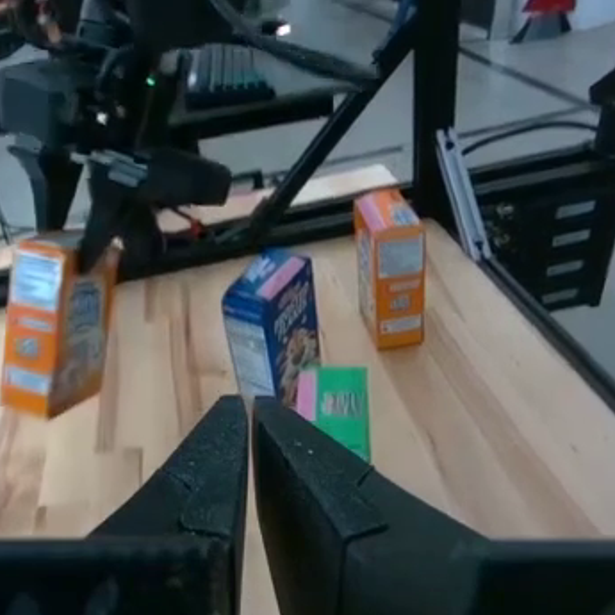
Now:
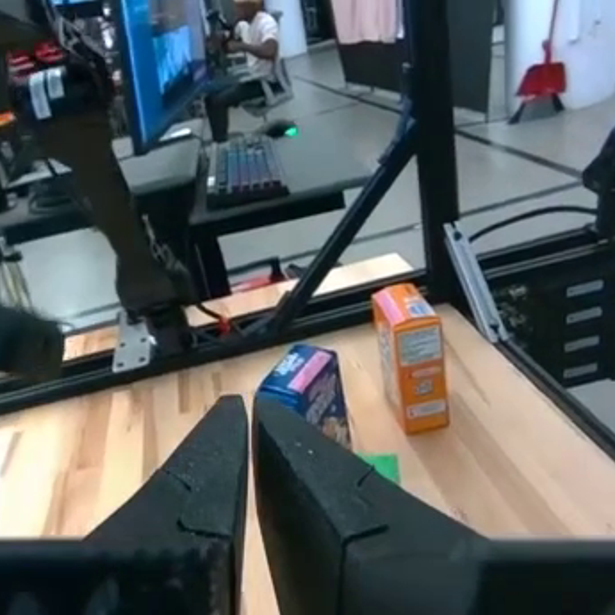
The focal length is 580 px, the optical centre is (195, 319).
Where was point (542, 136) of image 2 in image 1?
[544, 57]
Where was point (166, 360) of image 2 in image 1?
[134, 267]
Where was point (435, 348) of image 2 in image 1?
[417, 260]
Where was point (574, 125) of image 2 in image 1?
[578, 48]
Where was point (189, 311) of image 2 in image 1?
[162, 214]
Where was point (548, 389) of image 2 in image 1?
[528, 310]
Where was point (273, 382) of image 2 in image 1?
[242, 287]
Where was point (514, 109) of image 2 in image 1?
[518, 27]
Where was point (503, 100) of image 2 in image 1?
[509, 15]
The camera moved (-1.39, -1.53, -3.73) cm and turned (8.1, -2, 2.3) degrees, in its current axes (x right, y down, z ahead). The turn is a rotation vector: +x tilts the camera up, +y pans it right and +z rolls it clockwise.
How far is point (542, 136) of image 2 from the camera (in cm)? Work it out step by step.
Same point in image 1: (544, 57)
Lens distortion: small
Without the rotation = (544, 57) rotated by (-8.1, 2, -2.3) degrees = (544, 133)
Disparity in y = 133 - 136 = -3 px, too small to triangulate
Depth by eye: about 382.2 cm
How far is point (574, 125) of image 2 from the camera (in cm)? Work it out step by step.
Same point in image 1: (578, 48)
Lens distortion: small
Without the rotation = (578, 48) rotated by (-8.1, 2, -2.3) degrees = (576, 123)
Disparity in x = 576 - 574 = 2 px, too small to triangulate
Depth by eye: about 383.1 cm
